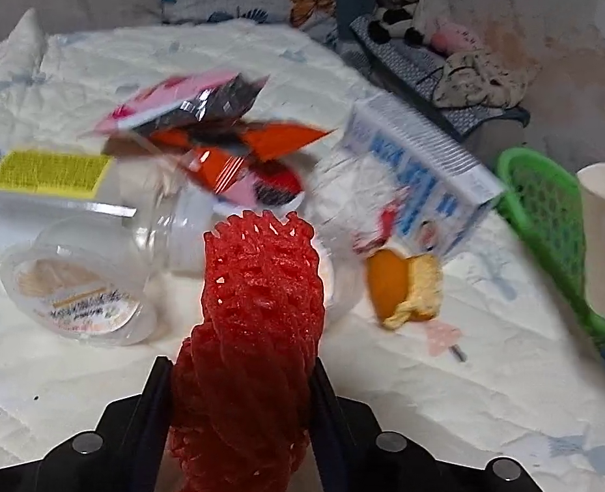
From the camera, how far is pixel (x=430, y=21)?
About 44.0 inches
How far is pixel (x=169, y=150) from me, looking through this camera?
About 8.9 inches
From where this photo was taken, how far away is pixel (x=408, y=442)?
About 3.1 inches
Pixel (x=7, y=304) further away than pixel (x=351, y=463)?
Yes
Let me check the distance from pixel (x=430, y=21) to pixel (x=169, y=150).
About 48.4 inches
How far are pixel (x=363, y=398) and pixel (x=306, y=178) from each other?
About 6.5 inches
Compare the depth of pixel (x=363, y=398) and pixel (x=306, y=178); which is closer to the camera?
Pixel (x=363, y=398)
